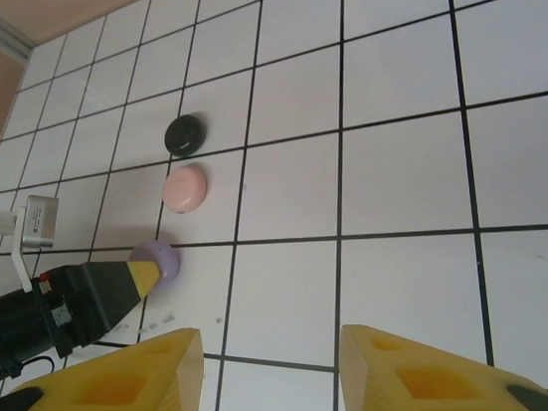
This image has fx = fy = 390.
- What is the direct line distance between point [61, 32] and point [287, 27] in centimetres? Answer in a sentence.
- They're about 51.0 cm apart.
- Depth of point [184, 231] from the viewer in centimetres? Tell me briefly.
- Approximately 39.8 cm.
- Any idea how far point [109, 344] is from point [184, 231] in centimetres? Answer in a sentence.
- It comes to 13.7 cm.
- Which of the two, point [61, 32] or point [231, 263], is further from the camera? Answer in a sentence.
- Point [61, 32], it's more distant.
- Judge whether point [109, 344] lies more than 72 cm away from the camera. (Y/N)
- N
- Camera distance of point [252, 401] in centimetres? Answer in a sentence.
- Point [252, 401] sits about 30.7 cm away.
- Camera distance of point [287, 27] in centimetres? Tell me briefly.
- Somewhere near 43.0 cm.
